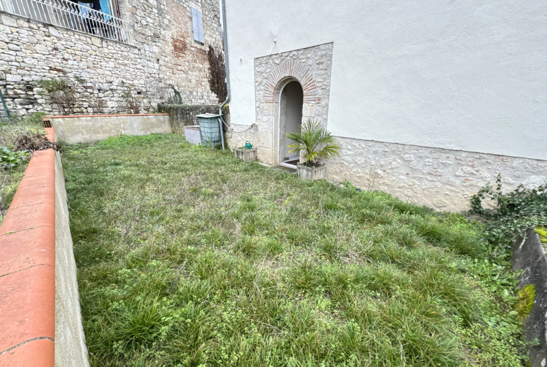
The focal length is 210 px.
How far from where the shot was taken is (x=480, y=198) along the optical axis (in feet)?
10.5

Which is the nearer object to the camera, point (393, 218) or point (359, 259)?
point (359, 259)

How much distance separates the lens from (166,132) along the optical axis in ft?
32.4

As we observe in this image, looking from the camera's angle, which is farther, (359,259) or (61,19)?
(61,19)

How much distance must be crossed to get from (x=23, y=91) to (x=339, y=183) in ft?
34.0

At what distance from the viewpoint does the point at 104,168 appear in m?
4.76

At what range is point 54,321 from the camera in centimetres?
73

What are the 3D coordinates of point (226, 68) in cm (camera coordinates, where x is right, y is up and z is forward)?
(-138, 342, 616)

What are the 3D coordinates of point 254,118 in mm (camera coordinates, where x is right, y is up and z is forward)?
(-555, 1920, 6066)

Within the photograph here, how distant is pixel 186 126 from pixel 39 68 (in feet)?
16.2

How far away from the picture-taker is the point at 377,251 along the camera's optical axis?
2.31 meters

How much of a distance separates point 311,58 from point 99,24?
9.55 m

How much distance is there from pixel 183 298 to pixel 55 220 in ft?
3.47

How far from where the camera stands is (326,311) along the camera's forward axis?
1.67m

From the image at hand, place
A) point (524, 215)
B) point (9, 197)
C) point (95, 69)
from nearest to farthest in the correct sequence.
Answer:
1. point (9, 197)
2. point (524, 215)
3. point (95, 69)

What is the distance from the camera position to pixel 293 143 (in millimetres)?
6316

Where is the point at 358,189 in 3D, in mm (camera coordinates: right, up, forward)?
(1830, -131, 4461)

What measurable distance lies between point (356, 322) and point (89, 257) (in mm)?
2532

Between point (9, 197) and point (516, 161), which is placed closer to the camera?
point (9, 197)

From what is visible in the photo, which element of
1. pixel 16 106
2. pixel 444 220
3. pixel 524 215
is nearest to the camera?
pixel 524 215

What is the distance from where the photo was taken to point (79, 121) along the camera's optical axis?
7156 mm

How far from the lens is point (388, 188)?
4.14 m

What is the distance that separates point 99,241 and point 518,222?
4799 mm
